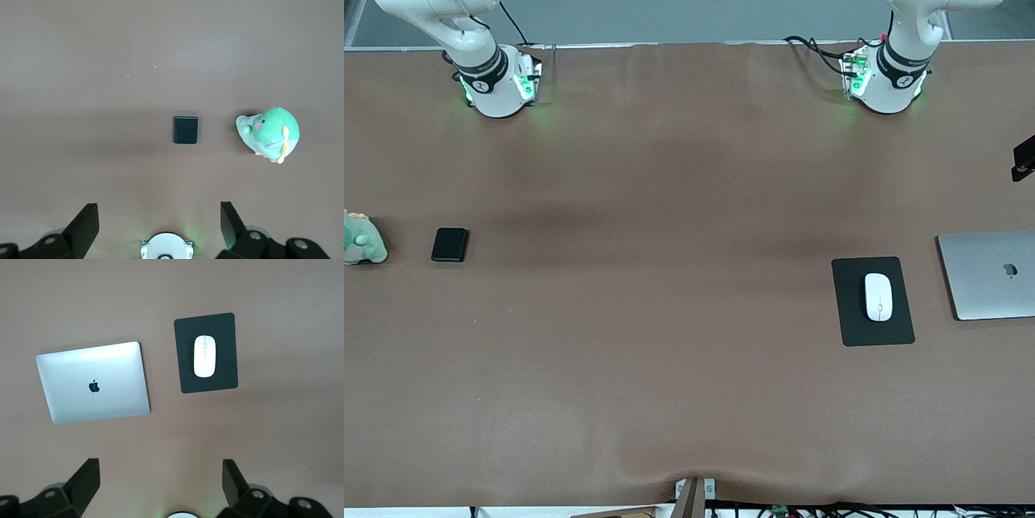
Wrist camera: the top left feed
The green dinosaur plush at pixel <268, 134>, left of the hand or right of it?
Right.
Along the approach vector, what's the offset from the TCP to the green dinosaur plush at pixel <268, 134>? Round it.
Roughly 0.31 m.
